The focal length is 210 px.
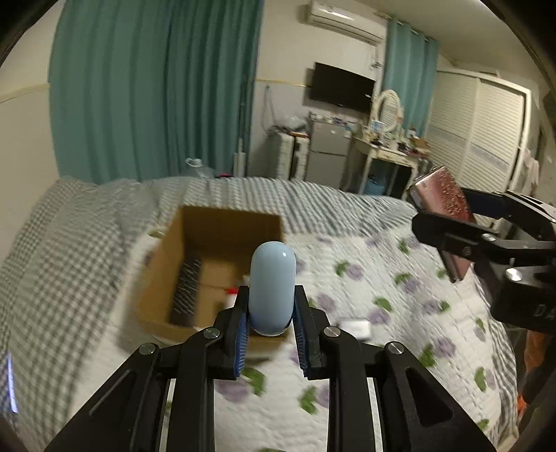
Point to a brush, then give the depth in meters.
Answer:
(186,289), 0.344 meters

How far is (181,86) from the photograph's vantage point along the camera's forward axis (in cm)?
166.0

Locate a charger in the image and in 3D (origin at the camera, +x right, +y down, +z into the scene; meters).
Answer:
(354, 327), at (0.149, 0.155, 0.326)

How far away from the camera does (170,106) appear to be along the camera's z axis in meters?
1.73

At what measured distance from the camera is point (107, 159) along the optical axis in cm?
97.6

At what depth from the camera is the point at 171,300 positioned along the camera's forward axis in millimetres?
323

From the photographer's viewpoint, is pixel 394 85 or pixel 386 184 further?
pixel 386 184

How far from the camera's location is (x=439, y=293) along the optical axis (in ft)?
1.10

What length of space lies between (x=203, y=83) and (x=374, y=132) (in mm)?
1901

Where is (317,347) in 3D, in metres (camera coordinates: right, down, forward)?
(0.018, 0.040, 0.069)

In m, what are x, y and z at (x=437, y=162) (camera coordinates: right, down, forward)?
(2.088, -0.931, 1.909)

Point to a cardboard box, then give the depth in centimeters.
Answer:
(222, 264), 40.5 centimeters

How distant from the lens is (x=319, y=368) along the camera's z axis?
62 millimetres

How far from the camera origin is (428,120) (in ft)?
6.26

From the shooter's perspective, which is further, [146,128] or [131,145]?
[146,128]

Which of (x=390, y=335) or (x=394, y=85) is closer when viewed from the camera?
(x=390, y=335)

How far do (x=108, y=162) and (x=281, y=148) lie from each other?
1.42m

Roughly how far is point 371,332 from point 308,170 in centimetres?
185.3

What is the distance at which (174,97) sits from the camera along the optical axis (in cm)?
170.5

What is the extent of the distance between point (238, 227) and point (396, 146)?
2385mm

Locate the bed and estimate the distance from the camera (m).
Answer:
(400, 278), 0.423 m
